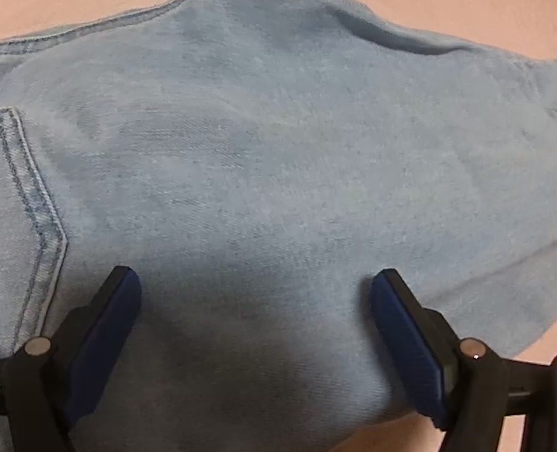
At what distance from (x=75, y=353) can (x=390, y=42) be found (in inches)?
7.56

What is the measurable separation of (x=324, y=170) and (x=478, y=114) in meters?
0.104

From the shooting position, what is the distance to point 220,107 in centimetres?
12.6

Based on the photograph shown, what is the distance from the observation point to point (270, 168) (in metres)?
0.124

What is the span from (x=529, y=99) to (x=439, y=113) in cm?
10.2

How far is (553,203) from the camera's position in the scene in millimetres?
158

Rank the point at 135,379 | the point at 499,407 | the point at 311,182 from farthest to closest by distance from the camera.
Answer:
1. the point at 311,182
2. the point at 135,379
3. the point at 499,407

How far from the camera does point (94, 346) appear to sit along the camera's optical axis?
77 mm

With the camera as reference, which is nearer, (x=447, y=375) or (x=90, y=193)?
(x=447, y=375)

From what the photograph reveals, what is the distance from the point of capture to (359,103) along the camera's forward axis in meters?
0.146

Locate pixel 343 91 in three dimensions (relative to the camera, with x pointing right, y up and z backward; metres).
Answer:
(0.028, 0.056, -0.147)

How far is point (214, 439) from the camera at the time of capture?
9.7 cm

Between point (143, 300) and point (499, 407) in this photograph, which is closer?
point (499, 407)

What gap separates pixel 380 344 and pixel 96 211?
0.101 meters

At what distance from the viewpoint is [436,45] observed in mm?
179

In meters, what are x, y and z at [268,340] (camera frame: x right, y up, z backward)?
(-0.003, -0.035, -0.110)

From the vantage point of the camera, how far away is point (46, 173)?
0.103 meters

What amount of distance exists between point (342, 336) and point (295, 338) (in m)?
0.016

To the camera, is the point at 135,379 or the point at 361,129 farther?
the point at 361,129

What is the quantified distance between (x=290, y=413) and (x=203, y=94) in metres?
0.113

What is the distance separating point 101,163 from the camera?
0.355 feet

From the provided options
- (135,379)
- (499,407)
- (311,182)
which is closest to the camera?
(499,407)

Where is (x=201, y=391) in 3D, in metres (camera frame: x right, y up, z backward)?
(-0.022, -0.051, -0.101)
